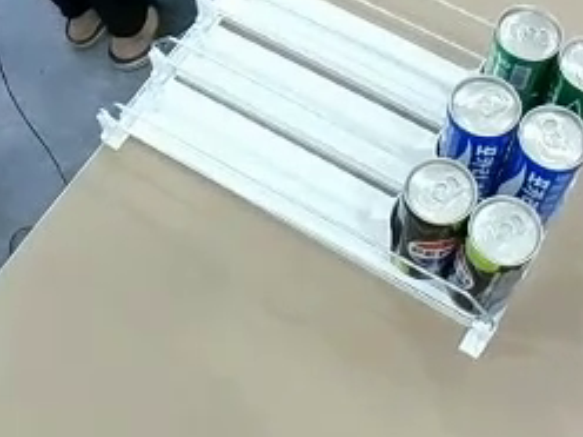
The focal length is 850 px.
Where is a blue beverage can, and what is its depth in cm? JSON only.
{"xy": [476, 135], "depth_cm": 57.0}
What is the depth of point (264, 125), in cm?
74.3
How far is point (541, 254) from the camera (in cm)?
67.7
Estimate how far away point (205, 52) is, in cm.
77.7
